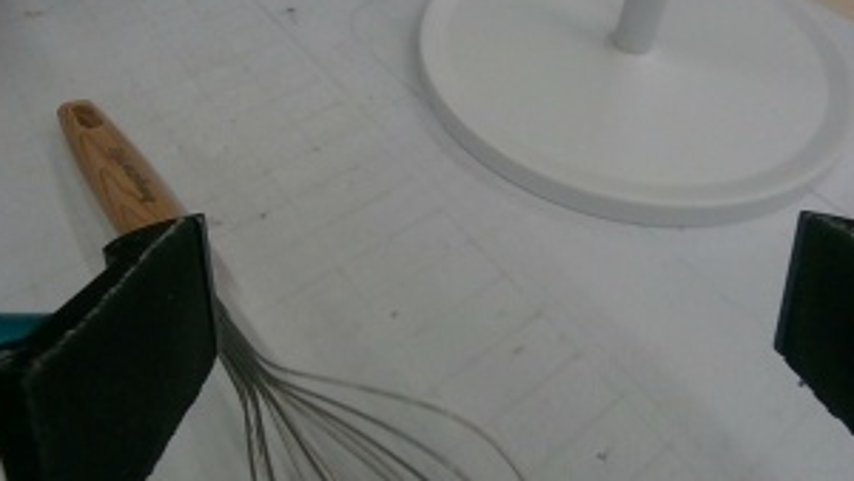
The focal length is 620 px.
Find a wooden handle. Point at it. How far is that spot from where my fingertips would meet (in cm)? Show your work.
Where the fingertips would meet: pixel (478, 249), depth: about 11.2 cm
Wooden handle: pixel (138, 203), depth: about 21.7 cm
Forward = object depth - fingertip depth = 21.7 - 11.2 = 10.5 cm
Right of the fingertips: about -11.1 cm
Down from the fingertips: about -1.0 cm
Straight-line distance = sqrt(forward^2 + right^2 + down^2) = sqrt(10.5^2 + (-11.1)^2 + (-1.0)^2) = 15.3 cm
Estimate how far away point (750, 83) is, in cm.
28.5
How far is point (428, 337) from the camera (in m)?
0.209
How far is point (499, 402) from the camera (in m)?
0.195
